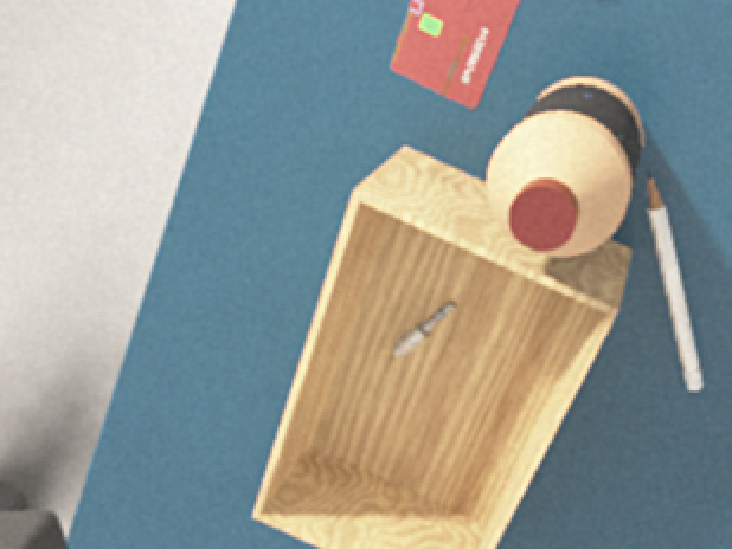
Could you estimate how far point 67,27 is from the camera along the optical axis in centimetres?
141.1

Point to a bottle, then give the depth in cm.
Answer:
(567, 169), 38.5 cm

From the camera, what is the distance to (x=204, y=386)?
0.66 metres

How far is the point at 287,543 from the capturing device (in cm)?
69.9

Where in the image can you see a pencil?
(673, 287)

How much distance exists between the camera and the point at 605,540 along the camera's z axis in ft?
1.96

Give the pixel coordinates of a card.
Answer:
(460,13)

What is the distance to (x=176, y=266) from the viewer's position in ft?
2.06

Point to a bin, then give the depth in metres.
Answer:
(444, 405), 0.594 metres

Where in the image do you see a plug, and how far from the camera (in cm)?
(420, 332), 56.4 cm

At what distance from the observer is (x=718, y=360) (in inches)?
20.25

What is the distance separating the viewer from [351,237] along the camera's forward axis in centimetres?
48.3

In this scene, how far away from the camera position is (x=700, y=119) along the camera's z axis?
466mm
